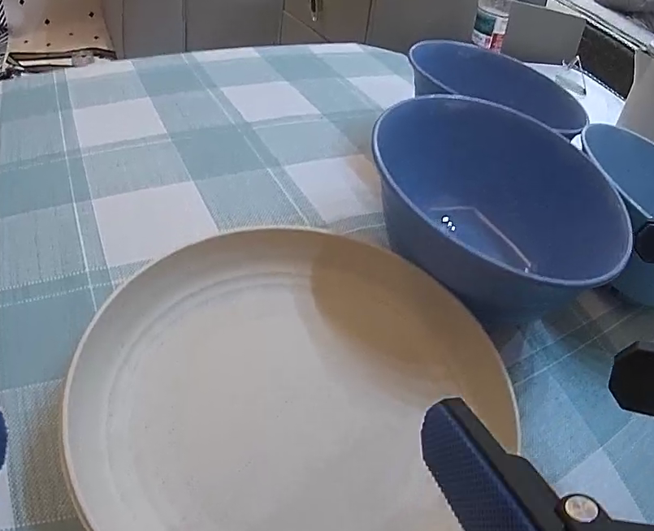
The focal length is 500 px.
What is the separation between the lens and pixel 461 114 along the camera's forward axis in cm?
32.9

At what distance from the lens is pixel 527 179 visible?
0.337 m

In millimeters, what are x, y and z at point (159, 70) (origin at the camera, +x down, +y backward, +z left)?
(-215, -492, 175)

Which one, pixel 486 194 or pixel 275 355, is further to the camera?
pixel 486 194

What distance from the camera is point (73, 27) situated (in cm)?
170.7

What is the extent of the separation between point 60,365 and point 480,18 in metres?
0.942

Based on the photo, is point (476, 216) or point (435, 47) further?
point (435, 47)

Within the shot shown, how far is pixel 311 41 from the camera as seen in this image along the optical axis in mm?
1106

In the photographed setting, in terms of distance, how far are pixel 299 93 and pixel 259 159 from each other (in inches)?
5.45

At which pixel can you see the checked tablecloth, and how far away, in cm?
[23,205], 30.6 cm

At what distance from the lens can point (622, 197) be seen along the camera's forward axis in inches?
11.24

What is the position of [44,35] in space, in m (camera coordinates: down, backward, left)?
(-0.968, -1.654, 1.119)

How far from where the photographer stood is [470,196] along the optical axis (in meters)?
0.344

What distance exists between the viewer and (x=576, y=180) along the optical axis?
12.38 inches

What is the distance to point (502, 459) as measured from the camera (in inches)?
3.54

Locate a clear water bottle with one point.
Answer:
(492, 6)

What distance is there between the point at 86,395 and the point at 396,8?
2.981 ft

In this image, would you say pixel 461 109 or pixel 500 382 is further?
pixel 461 109

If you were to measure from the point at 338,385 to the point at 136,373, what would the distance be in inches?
3.89
